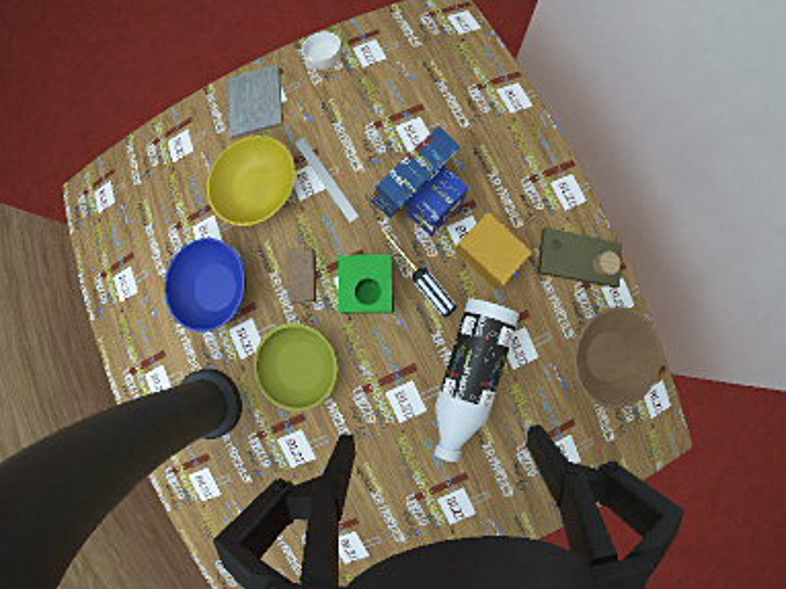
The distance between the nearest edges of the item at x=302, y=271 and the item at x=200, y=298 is 5 centimeters.
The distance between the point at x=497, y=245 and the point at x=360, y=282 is 16 centimeters.
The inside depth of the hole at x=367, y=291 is 3 centimeters.
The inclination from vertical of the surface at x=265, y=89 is 90 degrees.
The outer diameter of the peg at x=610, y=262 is 3 centimeters.
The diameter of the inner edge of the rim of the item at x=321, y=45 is 5 centimeters.
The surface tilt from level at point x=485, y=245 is 0 degrees.
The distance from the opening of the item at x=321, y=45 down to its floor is 2 centimeters.
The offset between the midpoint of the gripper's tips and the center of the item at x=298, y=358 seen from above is 15 centimeters.
